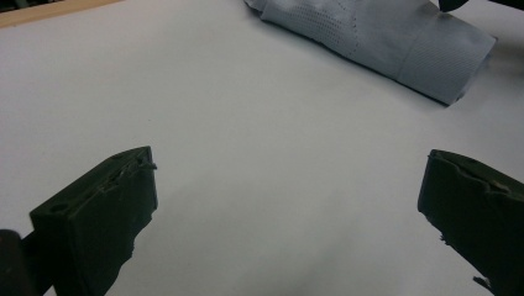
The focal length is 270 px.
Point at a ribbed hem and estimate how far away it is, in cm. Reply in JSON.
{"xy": [451, 46], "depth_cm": 23.7}
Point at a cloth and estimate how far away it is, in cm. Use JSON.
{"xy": [426, 49], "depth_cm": 24.5}
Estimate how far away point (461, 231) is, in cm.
7.3
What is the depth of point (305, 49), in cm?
30.1
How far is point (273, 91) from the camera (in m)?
0.246
